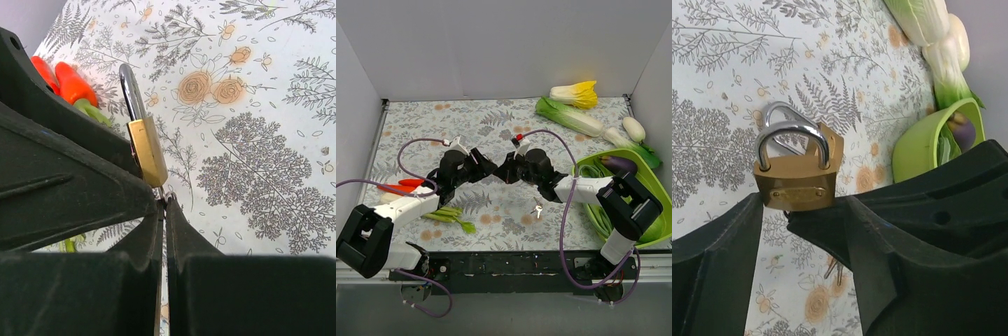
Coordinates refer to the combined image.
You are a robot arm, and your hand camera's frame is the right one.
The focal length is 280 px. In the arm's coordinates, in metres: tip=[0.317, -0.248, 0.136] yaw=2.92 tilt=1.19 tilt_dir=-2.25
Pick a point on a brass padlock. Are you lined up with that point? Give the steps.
Brass padlock: pixel (794, 181)
Spot straight below the gripper: (802, 201)
Offset right in the image ≈ -0.011 m
Offset up in the image ≈ 0.010 m
Image right, in the arm's axes = (cos(yaw), sin(yaw)) = (cos(2.92), sin(2.92)) = (-0.976, 0.220)
Image up, in the arm's axes = (-sin(yaw), cos(yaw)) = (-0.220, -0.976)
Move = offset right * image right + offset up * image up = -0.011 * (-0.976, 0.220) + 0.010 * (-0.220, -0.976) = (0.009, -0.012) m
Goal = tip + move = (0.317, -0.248) + (0.009, -0.012) = (0.326, -0.260) m
Distance to move = sqrt(0.009^2 + (-0.012)^2) = 0.015 m
Lined up (within 0.02 m)? 0.015 < 0.02, so yes
